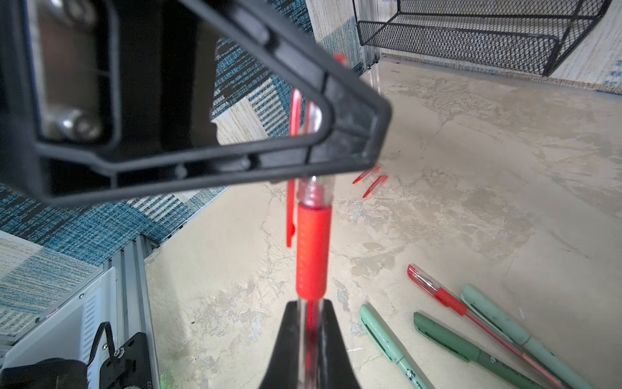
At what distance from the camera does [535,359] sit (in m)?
0.195

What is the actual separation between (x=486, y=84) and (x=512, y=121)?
0.341ft

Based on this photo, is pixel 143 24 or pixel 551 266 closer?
pixel 143 24

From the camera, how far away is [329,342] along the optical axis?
0.070 m

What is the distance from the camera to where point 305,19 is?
0.486 metres

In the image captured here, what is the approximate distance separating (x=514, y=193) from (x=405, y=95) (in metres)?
0.269

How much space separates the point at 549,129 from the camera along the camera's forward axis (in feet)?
1.025

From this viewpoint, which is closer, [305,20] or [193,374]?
[193,374]

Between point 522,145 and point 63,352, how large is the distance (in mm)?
796

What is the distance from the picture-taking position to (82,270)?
462 mm

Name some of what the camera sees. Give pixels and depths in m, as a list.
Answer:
- held red pen (311, 248): 0.075 m

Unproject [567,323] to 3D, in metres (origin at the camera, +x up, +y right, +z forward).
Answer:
(-0.114, 0.240, 0.202)

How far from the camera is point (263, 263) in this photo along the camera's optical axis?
34.5 cm

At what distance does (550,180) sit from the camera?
0.275m

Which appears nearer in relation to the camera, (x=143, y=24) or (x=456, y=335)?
(x=143, y=24)

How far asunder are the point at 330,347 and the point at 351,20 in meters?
0.669

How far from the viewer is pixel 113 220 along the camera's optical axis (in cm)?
45.3

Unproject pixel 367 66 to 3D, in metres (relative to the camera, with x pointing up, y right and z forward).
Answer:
(0.342, 0.175, 0.641)
